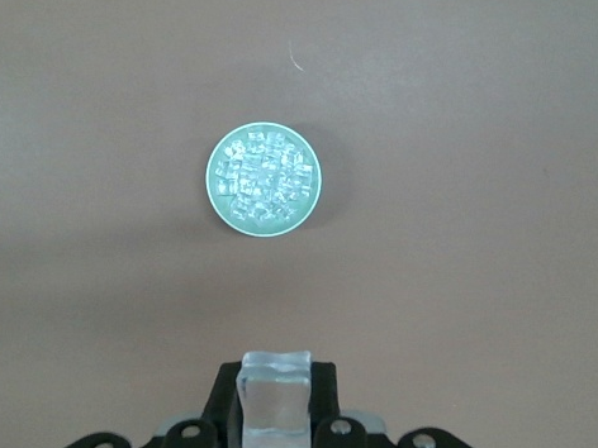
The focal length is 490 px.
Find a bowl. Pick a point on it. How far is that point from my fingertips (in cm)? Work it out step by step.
Where the fingertips would meet: at (277, 389), depth ≈ 16.4 cm
Bowl: at (262, 179), depth ≈ 58.8 cm
Ahead = object depth - fingertip depth = 58.8 - 16.4 = 42.4 cm
Right of the fingertips ≈ -4.5 cm
Down from the fingertips ≈ -9.8 cm
Straight-line distance = √(ahead² + right² + down²) = √(42.4² + (-4.5)² + (-9.8)²) = 43.7 cm
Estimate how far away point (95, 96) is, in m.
0.602
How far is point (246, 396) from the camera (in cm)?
14.2
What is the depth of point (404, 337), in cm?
65.6
